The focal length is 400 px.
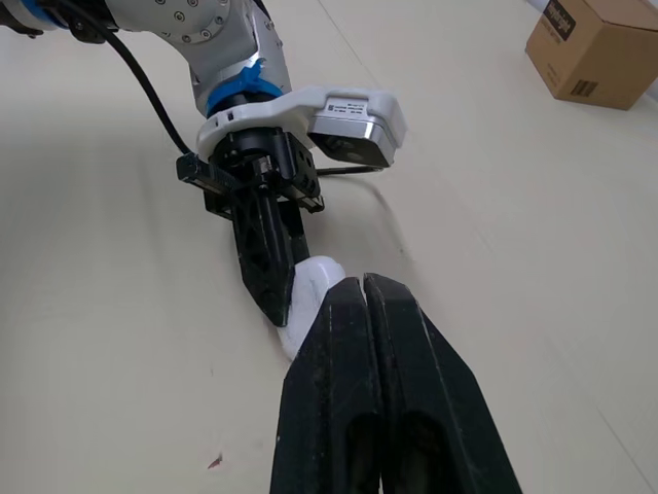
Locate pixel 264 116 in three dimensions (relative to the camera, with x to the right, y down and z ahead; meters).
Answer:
(-0.036, -0.072, 0.221)

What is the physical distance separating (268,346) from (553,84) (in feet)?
1.62

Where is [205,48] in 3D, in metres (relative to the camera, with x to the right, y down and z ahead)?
(-0.075, -0.119, 0.237)

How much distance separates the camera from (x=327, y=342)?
0.221 feet

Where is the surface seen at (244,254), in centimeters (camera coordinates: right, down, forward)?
(-4.8, 0.3, 22.5)

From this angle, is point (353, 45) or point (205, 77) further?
point (353, 45)

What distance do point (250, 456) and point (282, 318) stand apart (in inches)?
2.85

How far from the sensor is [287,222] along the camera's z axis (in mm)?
243

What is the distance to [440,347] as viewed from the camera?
68mm

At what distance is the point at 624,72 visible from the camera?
471 millimetres

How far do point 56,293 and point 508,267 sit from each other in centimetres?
32.1

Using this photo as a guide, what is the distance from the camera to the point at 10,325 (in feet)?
0.75

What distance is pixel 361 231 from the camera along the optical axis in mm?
318

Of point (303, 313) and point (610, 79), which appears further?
point (610, 79)

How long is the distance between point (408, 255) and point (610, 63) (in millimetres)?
377

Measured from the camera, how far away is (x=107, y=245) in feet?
0.89

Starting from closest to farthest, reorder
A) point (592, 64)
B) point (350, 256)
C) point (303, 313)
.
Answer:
point (303, 313) < point (350, 256) < point (592, 64)

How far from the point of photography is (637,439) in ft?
0.82

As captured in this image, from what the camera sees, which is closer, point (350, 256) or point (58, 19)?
point (58, 19)

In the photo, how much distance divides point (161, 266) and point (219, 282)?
0.133ft

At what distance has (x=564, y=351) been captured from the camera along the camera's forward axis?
28.2 centimetres

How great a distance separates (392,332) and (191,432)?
18.3cm

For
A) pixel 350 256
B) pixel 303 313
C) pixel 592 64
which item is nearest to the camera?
pixel 303 313
